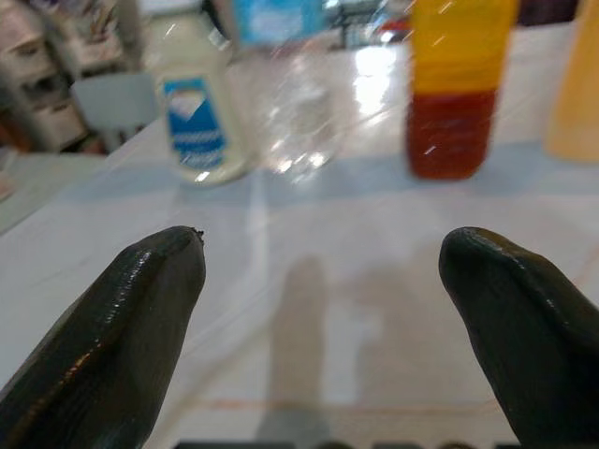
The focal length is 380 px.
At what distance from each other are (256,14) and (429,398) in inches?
8.95

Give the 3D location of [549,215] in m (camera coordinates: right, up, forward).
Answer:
(0.143, 0.006, 0.219)

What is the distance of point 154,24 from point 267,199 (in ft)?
0.432

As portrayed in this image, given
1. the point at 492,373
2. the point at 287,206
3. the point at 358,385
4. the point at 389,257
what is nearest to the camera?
the point at 492,373

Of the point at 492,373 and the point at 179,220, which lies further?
the point at 179,220

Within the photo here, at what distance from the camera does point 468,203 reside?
0.239 metres

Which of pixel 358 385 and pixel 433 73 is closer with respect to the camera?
pixel 358 385

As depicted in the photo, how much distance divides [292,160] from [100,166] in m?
0.207

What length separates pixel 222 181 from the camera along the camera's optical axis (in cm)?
29.2

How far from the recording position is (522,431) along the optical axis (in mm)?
73

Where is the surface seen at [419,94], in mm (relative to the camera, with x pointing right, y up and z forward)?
(73, 82, 237)

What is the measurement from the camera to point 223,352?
164 millimetres

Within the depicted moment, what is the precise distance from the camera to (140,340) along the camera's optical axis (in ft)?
0.220

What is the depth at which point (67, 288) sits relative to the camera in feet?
0.705

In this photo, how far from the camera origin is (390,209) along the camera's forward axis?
24.4cm

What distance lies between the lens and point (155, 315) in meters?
0.072

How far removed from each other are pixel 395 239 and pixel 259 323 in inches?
3.57

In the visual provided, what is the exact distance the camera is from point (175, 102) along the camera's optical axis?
0.841ft

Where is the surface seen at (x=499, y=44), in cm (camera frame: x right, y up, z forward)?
(11.1, 10.3, 21.4)

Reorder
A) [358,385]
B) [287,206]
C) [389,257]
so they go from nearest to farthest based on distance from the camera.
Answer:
[358,385] → [389,257] → [287,206]

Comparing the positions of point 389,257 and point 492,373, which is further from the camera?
point 389,257

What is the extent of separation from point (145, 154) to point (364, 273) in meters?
0.282

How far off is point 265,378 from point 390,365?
5.0 centimetres
